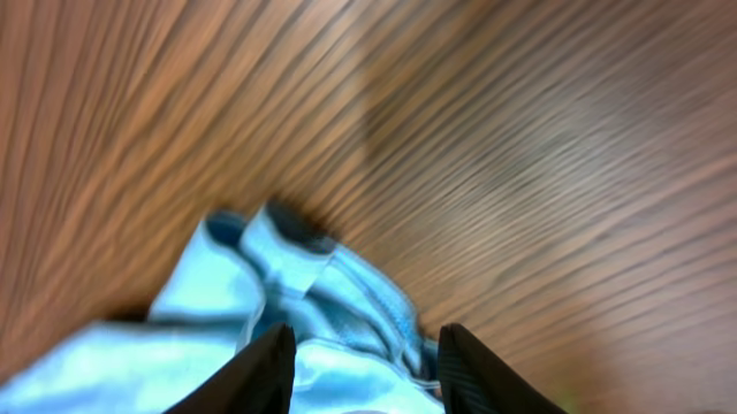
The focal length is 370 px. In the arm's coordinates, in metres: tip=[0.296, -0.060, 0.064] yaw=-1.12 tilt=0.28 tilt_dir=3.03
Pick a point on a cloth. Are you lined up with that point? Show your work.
Cloth: pixel (265, 274)
Where the gripper would land: (392, 184)
Offset right in the image ≈ -0.057 m
Offset up in the image ≈ -0.049 m
Image right, in the arm's axes = (cos(yaw), sin(yaw)) = (cos(-1.12), sin(-1.12)) = (0.436, -0.900)
Image up, in the arm's axes = (-sin(yaw), cos(yaw)) = (0.900, 0.436)
Move = offset right × image right + offset up × image up = -0.057 × (0.436, -0.900) + (-0.049) × (0.900, 0.436) = (-0.069, 0.030) m
Goal = tip + move = (0.296, -0.060) + (-0.069, 0.030) = (0.227, -0.030) m
Length of the move = √((-0.069)² + 0.030²) = 0.075 m
Lined up (within 0.02 m)? 0.075 ≥ 0.02, so no
